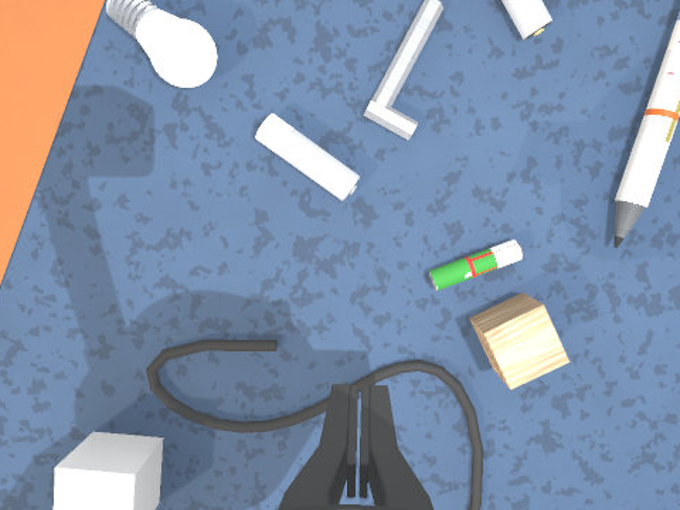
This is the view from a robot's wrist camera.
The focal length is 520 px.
- depth from camera for the marker near [662, 112]
- 0.231 metres.
- What's the z-distance of the bulb near [167, 41] from the camera?
- 0.218 metres.
- What distance separates the surface at [27, 299] from the camera?
- 0.261 metres.
